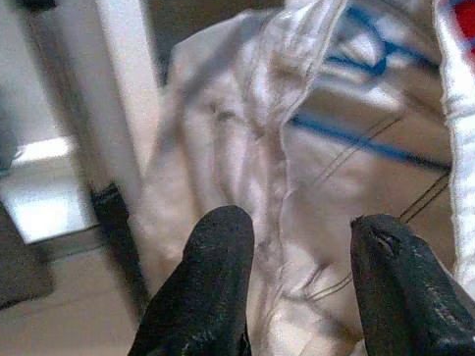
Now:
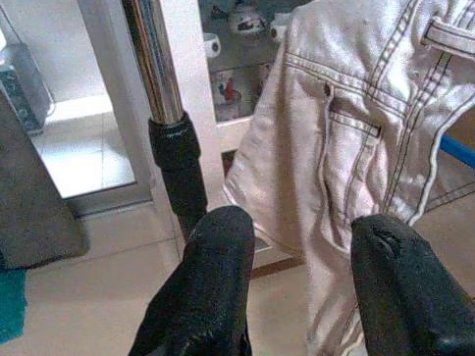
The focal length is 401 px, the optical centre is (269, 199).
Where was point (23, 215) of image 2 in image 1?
out of view
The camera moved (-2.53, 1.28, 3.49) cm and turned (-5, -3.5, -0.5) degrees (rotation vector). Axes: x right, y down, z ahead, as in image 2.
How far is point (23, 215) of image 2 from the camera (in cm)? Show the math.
Match in image 1: out of view, so can't triangulate
Depth ~ 93.1 cm
